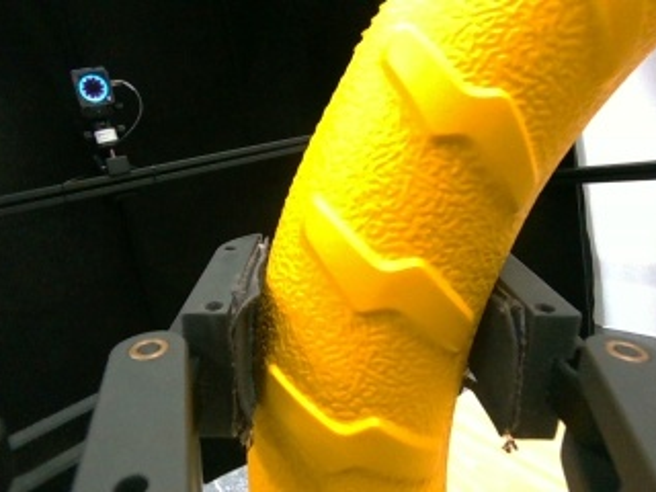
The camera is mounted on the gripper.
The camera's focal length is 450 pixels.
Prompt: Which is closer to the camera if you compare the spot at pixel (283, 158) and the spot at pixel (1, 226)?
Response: spot at pixel (1, 226)

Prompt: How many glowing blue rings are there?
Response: One

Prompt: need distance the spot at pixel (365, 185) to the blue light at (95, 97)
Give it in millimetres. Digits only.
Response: 1036

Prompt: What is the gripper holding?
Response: A thick, textured yellow tube

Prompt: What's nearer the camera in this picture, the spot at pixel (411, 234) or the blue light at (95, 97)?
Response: spot at pixel (411, 234)

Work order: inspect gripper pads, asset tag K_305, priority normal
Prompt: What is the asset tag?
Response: The asset tag is K_305.

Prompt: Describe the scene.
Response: A dark grey two-jaw gripper is closed around a thick, curved yellow object with a wrinkled texture and raised zigzag ridges. Behind it is a mostly black backdrop with dark rails and a small device mounted at the upper left. A bright white area shows on the right, with a pale surface below.

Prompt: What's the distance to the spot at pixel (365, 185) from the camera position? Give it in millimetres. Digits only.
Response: 67

